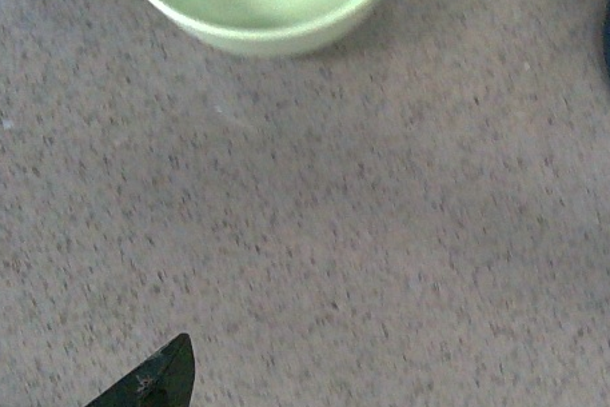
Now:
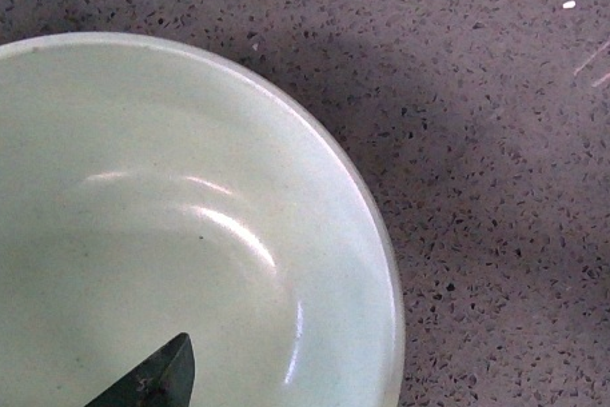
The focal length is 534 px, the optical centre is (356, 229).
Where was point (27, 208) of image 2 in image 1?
out of view
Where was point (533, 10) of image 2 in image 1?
out of view
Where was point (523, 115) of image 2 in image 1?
out of view
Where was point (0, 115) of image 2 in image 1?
out of view
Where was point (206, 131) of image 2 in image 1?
out of view
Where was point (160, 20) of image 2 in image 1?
out of view
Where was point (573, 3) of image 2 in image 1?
out of view
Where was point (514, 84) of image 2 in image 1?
out of view
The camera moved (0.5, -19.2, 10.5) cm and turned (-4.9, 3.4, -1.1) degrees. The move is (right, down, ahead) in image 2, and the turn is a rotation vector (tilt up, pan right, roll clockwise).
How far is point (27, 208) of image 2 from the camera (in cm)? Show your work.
Same point in image 1: out of view, so can't triangulate
Depth ≈ 14.9 cm
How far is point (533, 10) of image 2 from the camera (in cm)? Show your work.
Same point in image 1: out of view, so can't triangulate
Depth ≈ 18.8 cm
